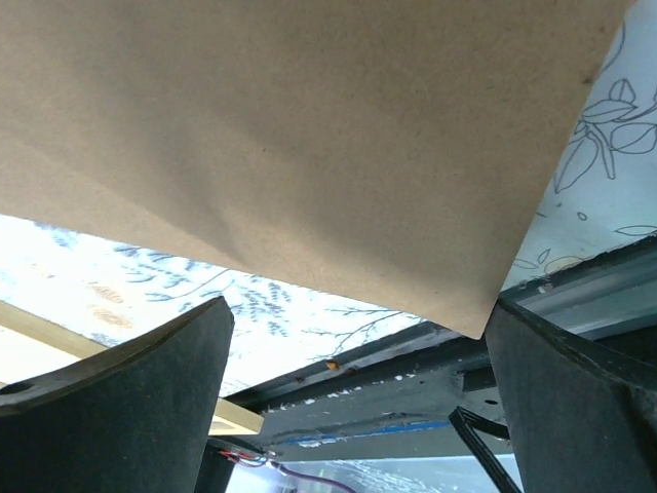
Depth comparison of pixel (x=392, y=427) and pixel (x=387, y=133): the farther is pixel (x=392, y=427).
Measured from the camera, the closer of pixel (x=404, y=342) and pixel (x=55, y=168) is pixel (x=55, y=168).
Measured from the camera, the closer of pixel (x=586, y=283) and pixel (x=175, y=374) is pixel (x=175, y=374).
The distance from the camera to pixel (x=423, y=381) is 231 millimeters.
distance from pixel (x=404, y=342) to pixel (x=55, y=168) is roughly 157 millimeters
